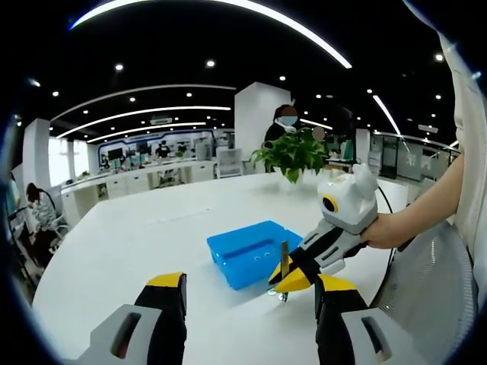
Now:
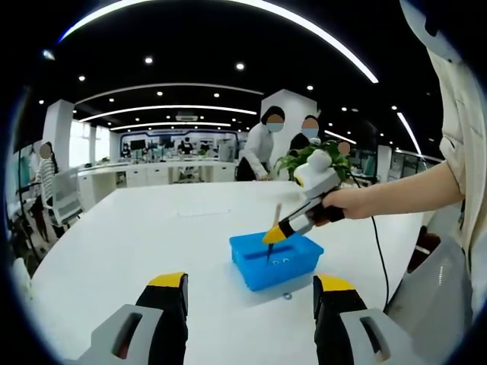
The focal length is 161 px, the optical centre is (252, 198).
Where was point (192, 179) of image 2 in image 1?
[173, 182]
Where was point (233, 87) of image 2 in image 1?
[206, 85]
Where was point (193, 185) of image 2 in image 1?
[174, 188]
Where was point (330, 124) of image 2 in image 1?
[306, 112]
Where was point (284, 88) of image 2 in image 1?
[256, 81]
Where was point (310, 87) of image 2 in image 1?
[282, 78]
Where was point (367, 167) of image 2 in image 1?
[345, 151]
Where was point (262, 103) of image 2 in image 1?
[236, 97]
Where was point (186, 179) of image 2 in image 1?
[167, 183]
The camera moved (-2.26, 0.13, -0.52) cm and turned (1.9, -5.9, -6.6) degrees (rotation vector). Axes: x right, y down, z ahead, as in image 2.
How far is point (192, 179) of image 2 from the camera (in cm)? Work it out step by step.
In image 1: (173, 182)
Lens distortion: too large to triangulate
Estimated depth ≈ 435.4 cm
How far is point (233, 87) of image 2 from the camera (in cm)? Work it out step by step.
In image 1: (206, 85)
Lens distortion: too large to triangulate
Estimated depth ≈ 321.1 cm
